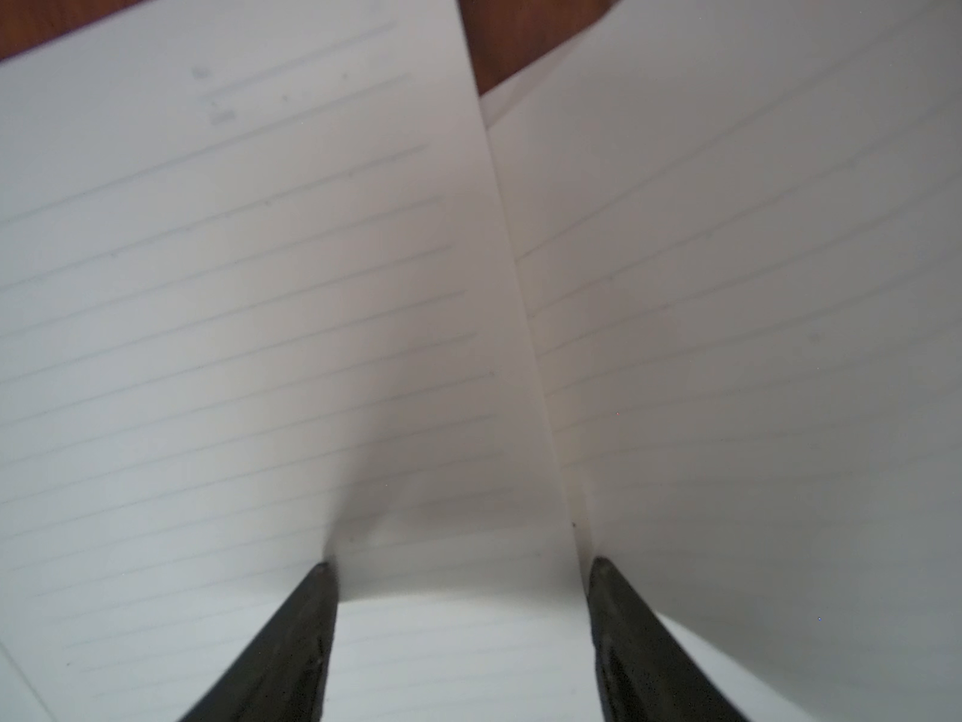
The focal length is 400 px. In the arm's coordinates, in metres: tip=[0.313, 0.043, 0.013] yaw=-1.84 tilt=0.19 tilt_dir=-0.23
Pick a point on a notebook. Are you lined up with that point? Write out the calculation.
Notebook: pixel (266, 349)
Where the gripper would land: (472, 577)
Gap right in the image ≈ -0.044 m
Gap up in the image ≈ 0.053 m
Image right, in the arm's axes = (cos(yaw), sin(yaw)) = (cos(-1.84), sin(-1.84)) = (-0.266, -0.964)
Image up, in the arm's axes = (-sin(yaw), cos(yaw)) = (0.964, -0.266)
Move = gap right * image right + gap up * image up = -0.044 * (-0.266, -0.964) + 0.053 * (0.964, -0.266) = (0.063, 0.028) m
New position = tip + move = (0.313, 0.043) + (0.063, 0.028) = (0.376, 0.071) m
Length of the move = sqrt(0.063^2 + 0.028^2) = 0.069 m
Lined up (within 0.02 m)? 0.069 >= 0.02, so no
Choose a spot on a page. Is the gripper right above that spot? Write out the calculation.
Page: pixel (763, 244)
Where the gripper would land: (472, 577)
Gap right in the image ≈ 0.053 m
Gap up in the image ≈ 0.074 m
Image right, in the arm's axes = (cos(yaw), sin(yaw)) = (cos(-1.84), sin(-1.84)) = (-0.266, -0.964)
Image up, in the arm's axes = (-sin(yaw), cos(yaw)) = (0.964, -0.266)
Move = gap right * image right + gap up * image up = 0.053 * (-0.266, -0.964) + 0.074 * (0.964, -0.266) = (0.057, -0.071) m
New position = tip + move = (0.313, 0.043) + (0.057, -0.071) = (0.370, -0.028) m
Length of the move = sqrt(0.057^2 + (-0.071)^2) = 0.091 m
Lined up (within 0.02 m)? 0.091 >= 0.02, so no
